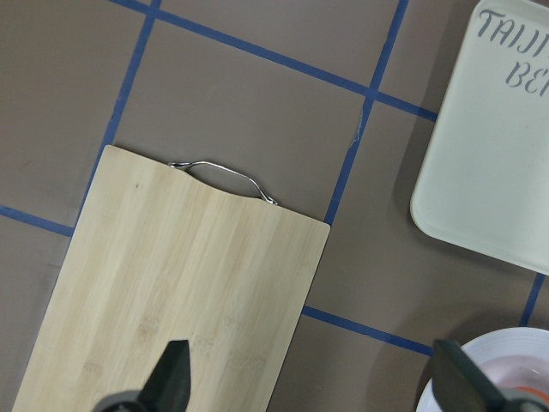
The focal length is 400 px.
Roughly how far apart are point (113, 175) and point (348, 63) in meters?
0.27

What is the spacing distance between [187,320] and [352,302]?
0.568 feet

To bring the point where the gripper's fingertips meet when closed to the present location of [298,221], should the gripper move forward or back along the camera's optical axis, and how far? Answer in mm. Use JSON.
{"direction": "forward", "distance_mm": 247}

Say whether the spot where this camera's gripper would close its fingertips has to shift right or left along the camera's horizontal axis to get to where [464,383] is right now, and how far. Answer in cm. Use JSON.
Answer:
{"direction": "right", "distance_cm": 4.4}

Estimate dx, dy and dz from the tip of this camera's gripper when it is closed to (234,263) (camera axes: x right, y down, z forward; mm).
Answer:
(-55, 0, 244)

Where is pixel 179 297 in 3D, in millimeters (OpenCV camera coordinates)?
(-98, 91, 402)

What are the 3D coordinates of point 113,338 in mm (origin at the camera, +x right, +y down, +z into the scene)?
(-164, 131, 399)

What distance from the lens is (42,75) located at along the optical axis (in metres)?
0.40

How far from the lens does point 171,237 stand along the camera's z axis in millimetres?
400

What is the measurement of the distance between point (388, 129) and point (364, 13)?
124mm

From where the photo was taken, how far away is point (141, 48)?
1.335 feet

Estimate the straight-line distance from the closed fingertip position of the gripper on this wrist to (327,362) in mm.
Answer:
287

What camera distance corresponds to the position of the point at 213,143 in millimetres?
412

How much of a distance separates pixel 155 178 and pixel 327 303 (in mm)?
219

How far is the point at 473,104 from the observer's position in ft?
1.39

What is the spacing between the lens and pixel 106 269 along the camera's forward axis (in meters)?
0.40

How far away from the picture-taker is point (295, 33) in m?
0.41

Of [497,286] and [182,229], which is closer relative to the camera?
[182,229]

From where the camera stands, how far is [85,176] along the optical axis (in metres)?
0.41

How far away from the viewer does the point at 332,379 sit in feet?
1.39

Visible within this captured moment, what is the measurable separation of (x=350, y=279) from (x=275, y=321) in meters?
0.09

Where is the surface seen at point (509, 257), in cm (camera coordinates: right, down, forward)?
(25.0, 5.4, 42.6)

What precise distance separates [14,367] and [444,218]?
0.47 m
